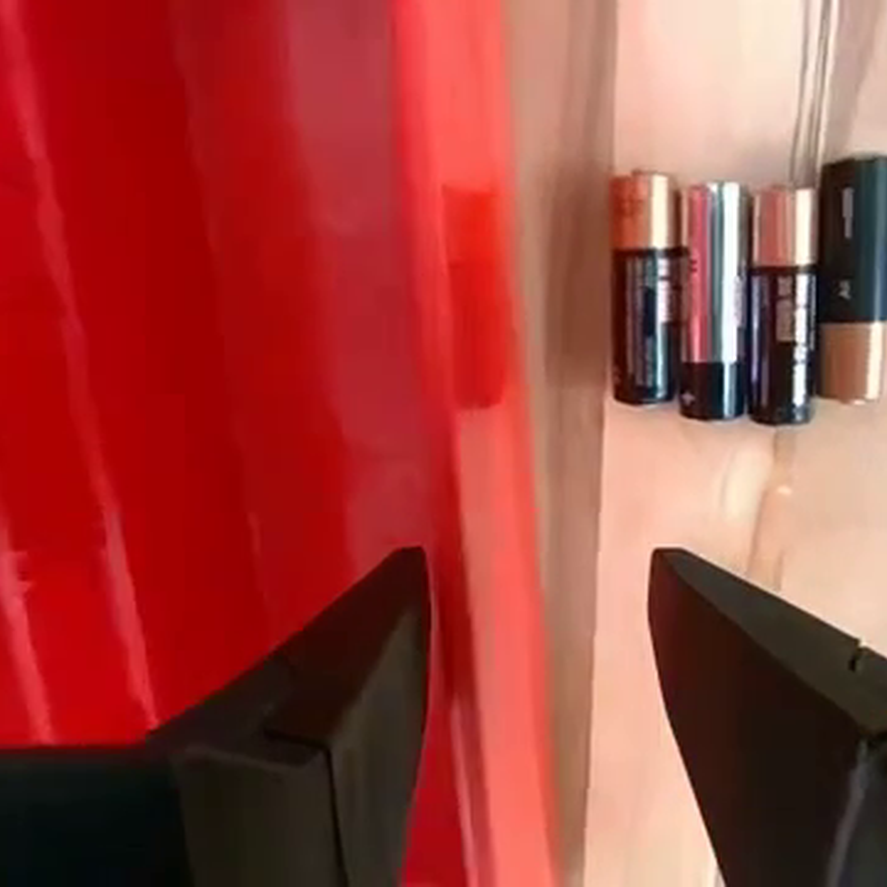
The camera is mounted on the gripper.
> In the camera's frame, what displacement brings the small dark battery near <782, 319> to where the black-and-copper battery near <649, 255> is? Give left/right, up/down and forward/back.
1.1 inches left, 0.6 inches up and 0.1 inches forward.
> Is a gripper opening of 1.1 inches wide enough to fit around the small dark battery near <782, 319>?
Yes.
> Is the black-and-copper battery near <649, 255> wider than 1.2 inches across?
No.
